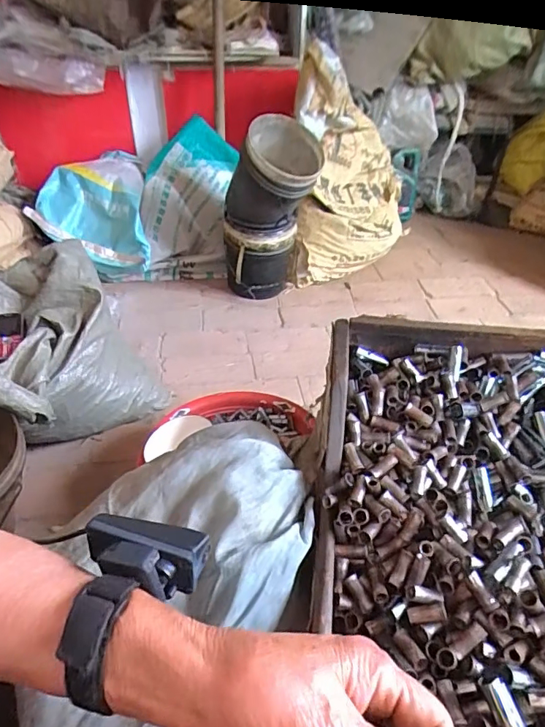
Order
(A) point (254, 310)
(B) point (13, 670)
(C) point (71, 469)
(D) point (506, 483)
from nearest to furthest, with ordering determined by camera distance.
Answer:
(B) point (13, 670), (D) point (506, 483), (C) point (71, 469), (A) point (254, 310)

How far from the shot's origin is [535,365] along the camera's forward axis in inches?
18.22

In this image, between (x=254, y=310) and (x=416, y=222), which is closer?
(x=254, y=310)

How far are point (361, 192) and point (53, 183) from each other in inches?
39.69

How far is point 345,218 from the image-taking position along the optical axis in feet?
5.197

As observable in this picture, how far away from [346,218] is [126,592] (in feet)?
4.933

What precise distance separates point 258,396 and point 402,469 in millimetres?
613

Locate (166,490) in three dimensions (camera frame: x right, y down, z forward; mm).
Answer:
(-86, 103, 391)

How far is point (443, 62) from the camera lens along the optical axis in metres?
1.868

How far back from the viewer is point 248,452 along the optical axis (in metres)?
0.403

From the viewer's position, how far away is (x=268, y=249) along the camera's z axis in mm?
1436

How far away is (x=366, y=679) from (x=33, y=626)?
16.8cm

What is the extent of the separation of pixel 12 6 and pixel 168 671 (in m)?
1.588

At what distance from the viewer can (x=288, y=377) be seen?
1.261 m

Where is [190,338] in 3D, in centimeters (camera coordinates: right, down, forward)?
(-24.6, -7.3, 143.8)

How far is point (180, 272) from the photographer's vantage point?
5.304 ft

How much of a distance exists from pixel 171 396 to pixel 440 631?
36.45 inches

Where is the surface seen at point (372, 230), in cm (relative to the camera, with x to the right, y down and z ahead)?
(33.1, -43.7, 158.1)

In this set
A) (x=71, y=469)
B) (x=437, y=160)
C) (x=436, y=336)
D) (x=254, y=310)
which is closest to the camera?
(x=436, y=336)

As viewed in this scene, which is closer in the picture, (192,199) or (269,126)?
(269,126)

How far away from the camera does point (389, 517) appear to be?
1.225 ft

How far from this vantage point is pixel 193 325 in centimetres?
147.0

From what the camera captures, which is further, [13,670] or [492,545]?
[492,545]
